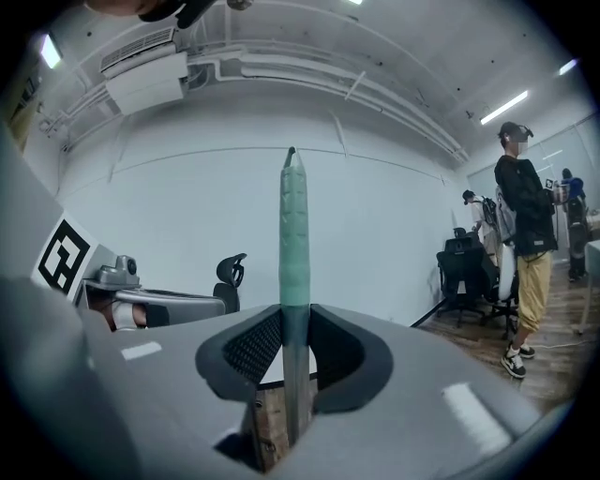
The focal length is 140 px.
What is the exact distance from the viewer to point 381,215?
137.3cm

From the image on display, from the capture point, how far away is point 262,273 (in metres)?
1.03

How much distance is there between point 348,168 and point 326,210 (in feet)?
1.89

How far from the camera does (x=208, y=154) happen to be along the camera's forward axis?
1.05 meters

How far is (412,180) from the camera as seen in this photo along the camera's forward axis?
5.389ft

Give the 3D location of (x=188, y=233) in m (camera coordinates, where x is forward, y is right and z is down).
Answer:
(0.927, -0.817, -0.016)

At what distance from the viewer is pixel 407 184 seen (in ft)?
5.23

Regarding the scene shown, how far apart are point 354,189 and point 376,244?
1.921 feet

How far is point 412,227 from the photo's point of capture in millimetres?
1485

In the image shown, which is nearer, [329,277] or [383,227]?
[329,277]

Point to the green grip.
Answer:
(292, 234)

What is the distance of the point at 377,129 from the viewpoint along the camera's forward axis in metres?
1.65

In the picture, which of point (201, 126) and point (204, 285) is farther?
point (201, 126)

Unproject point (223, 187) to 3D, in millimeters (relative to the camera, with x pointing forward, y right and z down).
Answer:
(1044, -592, -389)

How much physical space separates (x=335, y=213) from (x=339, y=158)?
63.1cm

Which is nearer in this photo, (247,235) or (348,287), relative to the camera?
(247,235)

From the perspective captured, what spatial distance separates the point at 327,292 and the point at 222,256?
87.3cm

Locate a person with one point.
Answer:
(520, 234)

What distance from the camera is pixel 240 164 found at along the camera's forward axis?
1105mm
